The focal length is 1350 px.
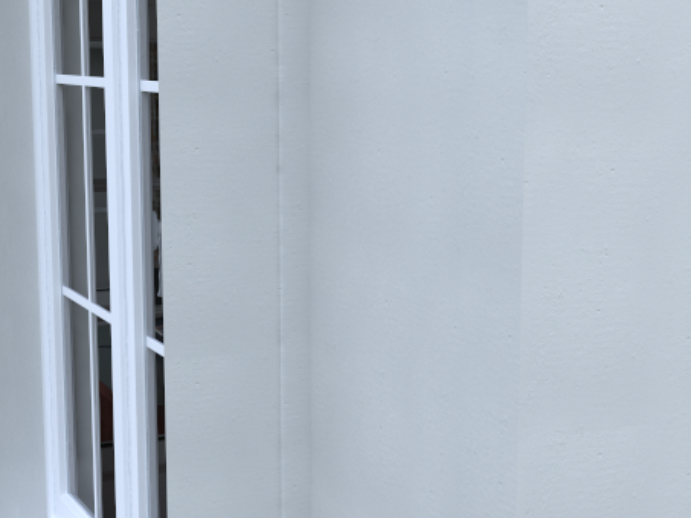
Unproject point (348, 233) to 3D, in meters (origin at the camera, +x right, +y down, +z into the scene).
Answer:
(0.01, -0.04, 2.25)

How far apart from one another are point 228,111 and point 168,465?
23.9 inches

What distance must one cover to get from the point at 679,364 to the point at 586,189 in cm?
31

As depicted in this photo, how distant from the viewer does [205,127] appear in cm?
229

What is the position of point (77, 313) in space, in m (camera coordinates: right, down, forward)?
(-0.72, 0.15, 3.78)

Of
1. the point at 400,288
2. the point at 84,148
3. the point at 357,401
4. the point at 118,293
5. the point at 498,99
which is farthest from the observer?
the point at 84,148

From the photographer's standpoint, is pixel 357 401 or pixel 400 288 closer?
pixel 400 288

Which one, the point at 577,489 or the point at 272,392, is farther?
the point at 272,392

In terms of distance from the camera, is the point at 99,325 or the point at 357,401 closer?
the point at 357,401

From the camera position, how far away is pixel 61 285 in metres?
3.66

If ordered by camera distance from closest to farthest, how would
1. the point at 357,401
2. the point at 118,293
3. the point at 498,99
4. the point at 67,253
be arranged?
the point at 498,99 < the point at 357,401 < the point at 118,293 < the point at 67,253

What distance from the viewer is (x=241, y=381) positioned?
2.38m

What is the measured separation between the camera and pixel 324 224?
234 cm

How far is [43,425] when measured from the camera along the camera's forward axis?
12.4 feet

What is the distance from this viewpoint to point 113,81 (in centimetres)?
296

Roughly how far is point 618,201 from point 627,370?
0.24m

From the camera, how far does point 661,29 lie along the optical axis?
5.92 ft

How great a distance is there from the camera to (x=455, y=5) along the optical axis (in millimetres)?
1883

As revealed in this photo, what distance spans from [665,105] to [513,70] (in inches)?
9.2

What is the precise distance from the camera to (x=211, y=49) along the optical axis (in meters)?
2.28

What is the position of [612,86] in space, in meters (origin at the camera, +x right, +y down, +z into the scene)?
(0.36, -0.23, 1.78)

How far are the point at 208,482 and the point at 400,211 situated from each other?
64 centimetres

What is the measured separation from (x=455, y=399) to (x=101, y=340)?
9.30 feet
